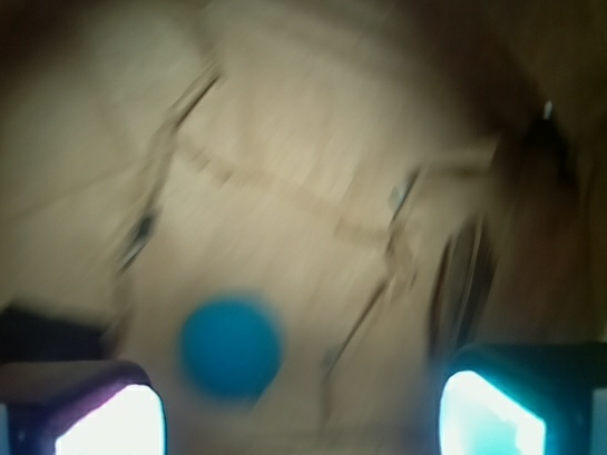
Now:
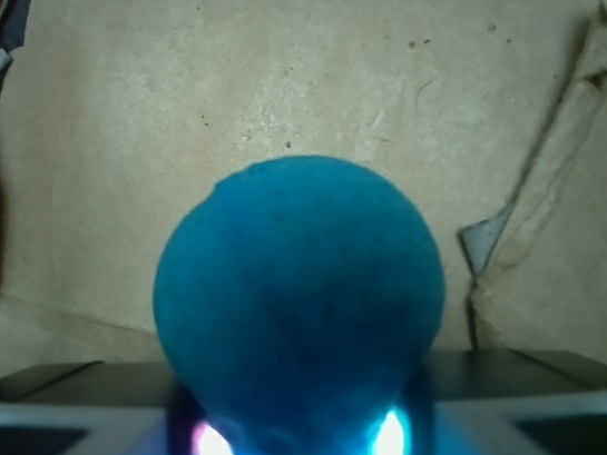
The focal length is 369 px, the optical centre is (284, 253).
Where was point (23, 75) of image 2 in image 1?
[147, 257]
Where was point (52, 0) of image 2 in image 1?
[164, 226]
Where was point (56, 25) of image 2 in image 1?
[166, 238]
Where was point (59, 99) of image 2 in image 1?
[165, 272]
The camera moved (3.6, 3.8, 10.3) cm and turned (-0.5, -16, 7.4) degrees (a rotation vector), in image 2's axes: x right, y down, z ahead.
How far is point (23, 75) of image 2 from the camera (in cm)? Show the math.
Match in image 1: (147, 257)
Lens distortion: too large to triangulate
Depth by eye ~ 6.4 cm
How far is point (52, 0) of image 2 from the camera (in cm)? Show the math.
Match in image 1: (164, 226)
Lens distortion: too large to triangulate
Depth by eye ~ 6.2 cm
